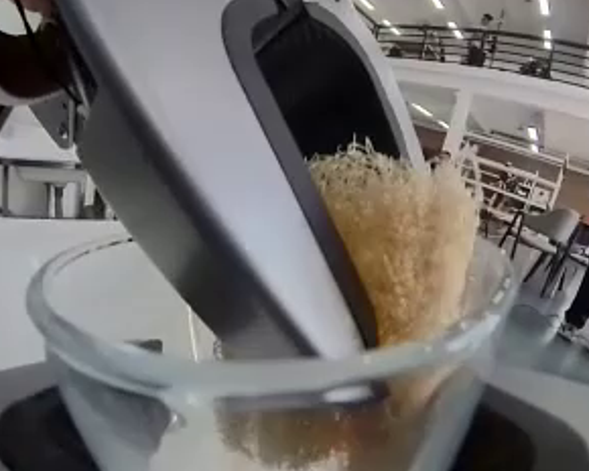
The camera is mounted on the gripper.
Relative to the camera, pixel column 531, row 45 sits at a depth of 4.17 m.
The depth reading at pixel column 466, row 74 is 4.73 m.
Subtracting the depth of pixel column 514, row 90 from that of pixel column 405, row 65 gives 1.25 m.
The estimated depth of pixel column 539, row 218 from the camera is 2.07 m.
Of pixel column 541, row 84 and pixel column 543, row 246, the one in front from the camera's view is pixel column 543, row 246.
